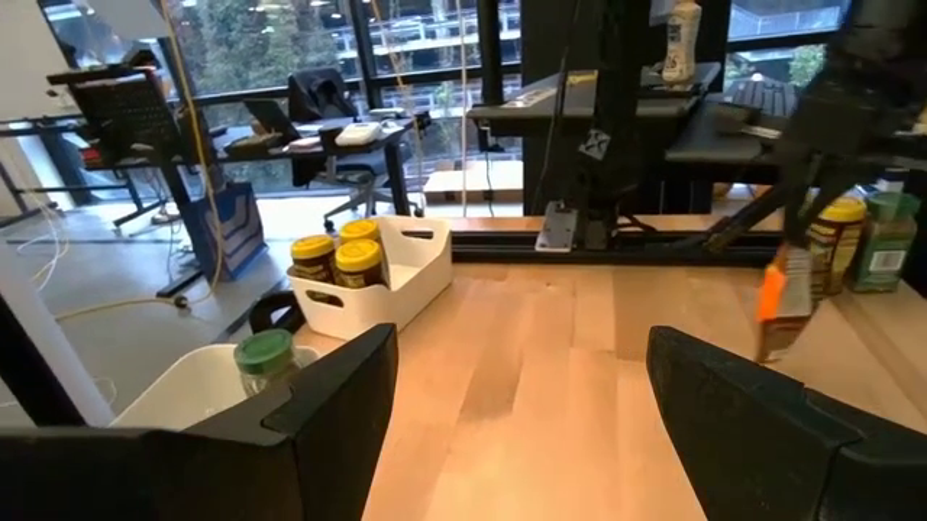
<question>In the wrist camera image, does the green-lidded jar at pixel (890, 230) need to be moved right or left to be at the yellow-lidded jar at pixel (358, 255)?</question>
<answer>Left</answer>
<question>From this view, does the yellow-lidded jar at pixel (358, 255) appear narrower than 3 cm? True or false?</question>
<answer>False</answer>
